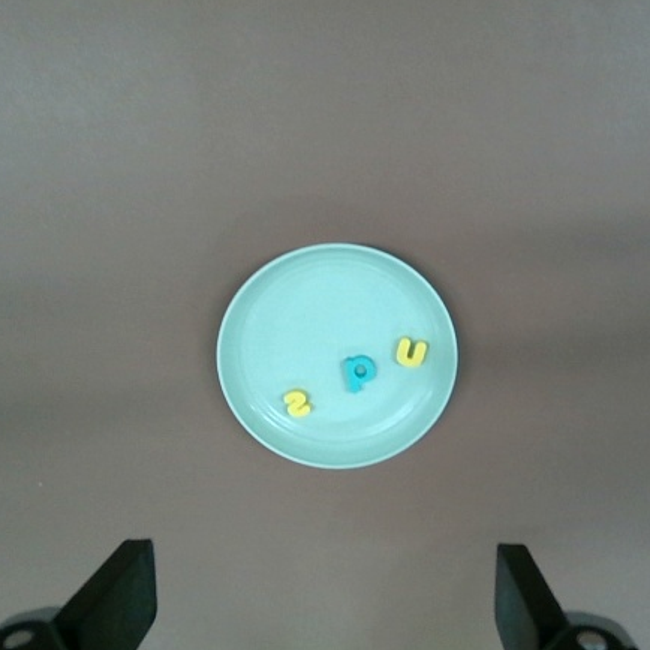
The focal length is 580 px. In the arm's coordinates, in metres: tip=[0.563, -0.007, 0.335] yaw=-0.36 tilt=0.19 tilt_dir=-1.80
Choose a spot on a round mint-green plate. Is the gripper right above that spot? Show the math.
Round mint-green plate: pixel (324, 306)
Spot straight below the gripper: (341, 295)
Error right in the picture ≈ -0.014 m
Error up in the picture ≈ -0.008 m
Picture right, in the arm's axes = (cos(yaw), sin(yaw)) = (cos(-0.36), sin(-0.36)) = (0.936, -0.352)
Picture up, in the arm's axes = (-sin(yaw), cos(yaw)) = (0.352, 0.936)
Move = error right × picture right + error up × picture up = -0.014 × (0.936, -0.352) + (-0.008) × (0.352, 0.936) = (-0.016, -0.003) m
Goal = tip + move = (0.563, -0.007) + (-0.016, -0.003) = (0.547, -0.010) m
Distance to move = √((-0.016)² + (-0.003)²) = 0.016 m
Lined up (within 0.02 m)? 0.016 < 0.02, so yes
